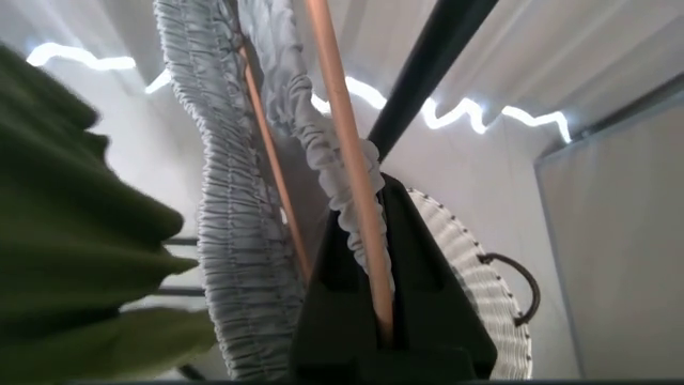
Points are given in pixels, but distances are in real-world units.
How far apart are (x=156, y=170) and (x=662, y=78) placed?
161.1 cm

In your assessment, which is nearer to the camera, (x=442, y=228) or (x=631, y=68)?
(x=442, y=228)

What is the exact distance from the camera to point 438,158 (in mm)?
1317

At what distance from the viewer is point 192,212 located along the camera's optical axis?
1.043m

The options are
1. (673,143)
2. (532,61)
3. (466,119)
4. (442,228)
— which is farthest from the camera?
(466,119)

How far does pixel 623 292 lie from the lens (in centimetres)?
101.2

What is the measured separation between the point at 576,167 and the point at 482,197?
12.98 inches

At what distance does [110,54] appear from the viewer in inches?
43.83

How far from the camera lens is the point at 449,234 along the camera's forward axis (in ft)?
2.463

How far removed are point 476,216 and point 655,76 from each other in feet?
2.318

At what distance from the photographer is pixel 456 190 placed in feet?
4.260

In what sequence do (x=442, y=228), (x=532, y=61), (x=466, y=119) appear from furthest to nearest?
(x=466, y=119), (x=532, y=61), (x=442, y=228)

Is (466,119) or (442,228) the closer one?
(442,228)

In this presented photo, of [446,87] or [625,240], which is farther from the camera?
[446,87]

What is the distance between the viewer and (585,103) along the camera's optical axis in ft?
4.270

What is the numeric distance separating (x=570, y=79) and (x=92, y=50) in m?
1.644

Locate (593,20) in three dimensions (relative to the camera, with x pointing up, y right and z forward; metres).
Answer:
(0.494, 0.726, 0.967)

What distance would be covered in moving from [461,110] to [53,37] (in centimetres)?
144.2

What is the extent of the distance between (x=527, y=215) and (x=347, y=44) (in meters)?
0.914

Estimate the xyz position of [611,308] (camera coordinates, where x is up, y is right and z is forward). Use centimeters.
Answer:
(-35.5, 83.8, 104.2)

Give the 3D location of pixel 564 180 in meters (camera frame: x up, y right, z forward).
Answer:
(0.048, 0.821, 1.243)

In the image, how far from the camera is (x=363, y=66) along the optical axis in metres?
1.173

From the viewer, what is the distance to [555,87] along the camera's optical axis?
4.167 feet
